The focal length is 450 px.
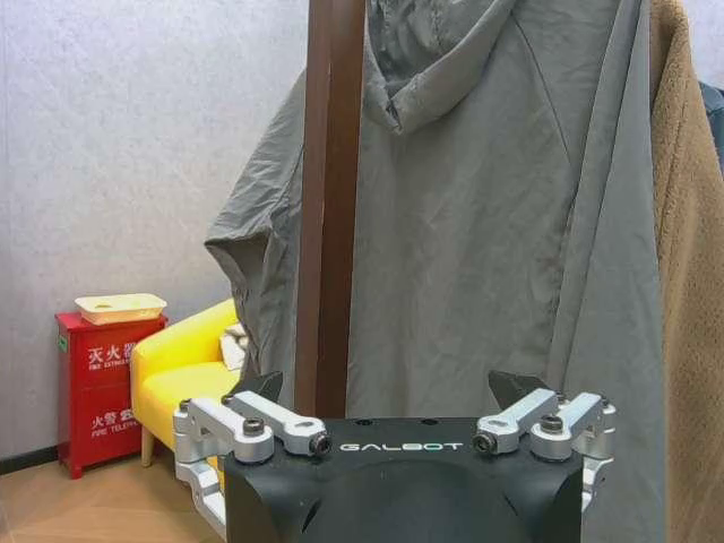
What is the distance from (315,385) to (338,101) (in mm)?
252

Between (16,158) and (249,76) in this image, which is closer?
(16,158)

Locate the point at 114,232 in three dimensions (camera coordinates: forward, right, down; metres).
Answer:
(1.777, -0.996, -0.179)

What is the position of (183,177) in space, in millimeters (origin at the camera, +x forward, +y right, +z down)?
(1933, -781, -436)

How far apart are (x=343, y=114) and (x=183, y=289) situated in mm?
1806

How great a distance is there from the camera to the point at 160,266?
191.8 centimetres

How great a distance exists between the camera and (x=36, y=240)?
5.276 ft

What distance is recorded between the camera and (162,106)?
1830mm

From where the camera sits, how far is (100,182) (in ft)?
5.63

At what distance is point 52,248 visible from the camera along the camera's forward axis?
5.386 feet

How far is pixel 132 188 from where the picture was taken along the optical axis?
70.94 inches

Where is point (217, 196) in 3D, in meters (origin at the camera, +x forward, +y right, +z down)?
(2.054, -0.672, -0.374)

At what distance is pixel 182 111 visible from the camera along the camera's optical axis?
1.89m

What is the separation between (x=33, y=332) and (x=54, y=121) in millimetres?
773

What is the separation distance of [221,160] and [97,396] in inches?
43.62

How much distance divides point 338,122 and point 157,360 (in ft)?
5.13

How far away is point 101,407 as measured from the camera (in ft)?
5.44

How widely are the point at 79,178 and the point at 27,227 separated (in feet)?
0.83

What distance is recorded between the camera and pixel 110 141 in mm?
1720
